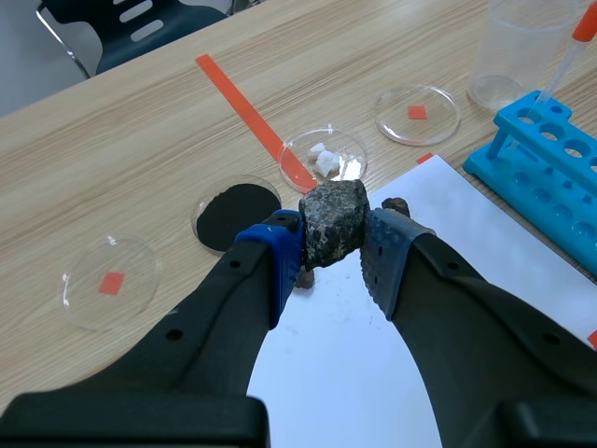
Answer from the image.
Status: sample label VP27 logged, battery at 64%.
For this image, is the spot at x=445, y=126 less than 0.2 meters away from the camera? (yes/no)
No.
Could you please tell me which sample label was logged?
The sample label is VP27.
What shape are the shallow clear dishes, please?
The shallow clear dishes are round.
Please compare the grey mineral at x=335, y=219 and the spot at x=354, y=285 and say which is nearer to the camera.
The grey mineral at x=335, y=219.
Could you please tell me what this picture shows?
A black gripper with blue fingertips is holding a rough grey rock-like piece above a white sheet of paper, with shallow dishes and a blue rack nearby.
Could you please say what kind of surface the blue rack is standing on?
It is standing on a light wood-grain tabletop.
